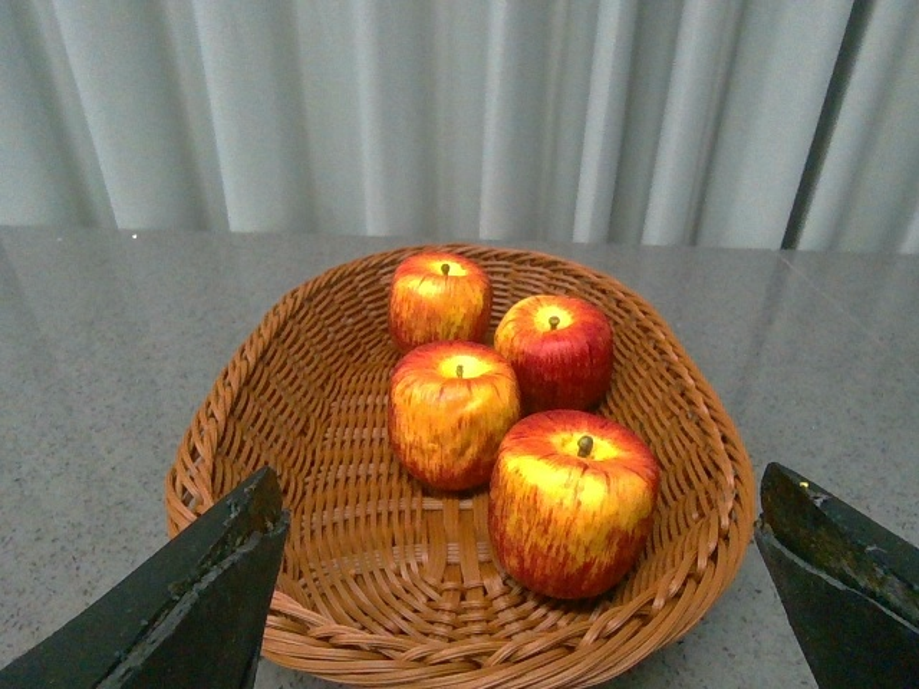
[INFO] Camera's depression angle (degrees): 29 deg
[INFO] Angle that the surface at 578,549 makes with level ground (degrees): 85 deg
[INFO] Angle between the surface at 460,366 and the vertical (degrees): 79 deg
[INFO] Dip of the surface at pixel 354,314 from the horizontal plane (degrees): 59 deg
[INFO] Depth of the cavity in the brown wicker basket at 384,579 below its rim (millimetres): 55 mm
